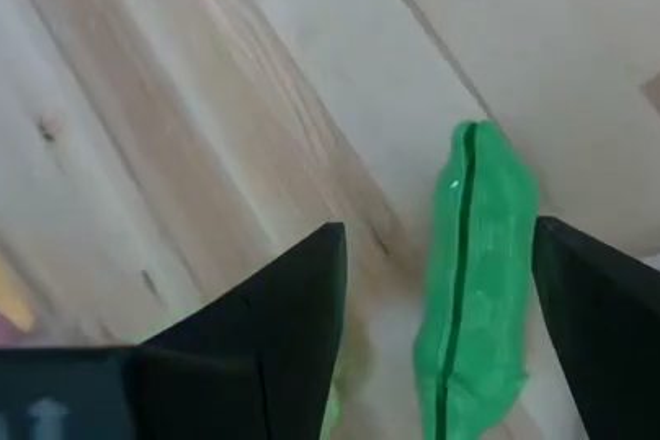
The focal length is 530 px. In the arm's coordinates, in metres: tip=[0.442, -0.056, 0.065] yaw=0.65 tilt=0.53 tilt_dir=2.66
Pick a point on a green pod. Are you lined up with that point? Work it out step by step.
Green pod: at (472, 280)
Going straight down, the gripper lands at: (458, 237)
Offset right in the image: about 0.004 m
Offset up in the image: about -0.012 m
Image right, in the arm's axes = (cos(yaw), sin(yaw)) = (cos(0.65), sin(0.65)) = (0.796, 0.605)
Image up, in the arm's axes = (-sin(yaw), cos(yaw)) = (-0.605, 0.796)
Move = offset right * image right + offset up * image up = 0.004 * (0.796, 0.605) + (-0.012) * (-0.605, 0.796) = (0.010, -0.007) m
Goal = tip + move = (0.442, -0.056) + (0.010, -0.007) = (0.452, -0.063) m
Distance to move = sqrt(0.010^2 + (-0.007)^2) = 0.012 m
Lined up (within 0.02 m)? 0.012 < 0.02, so yes
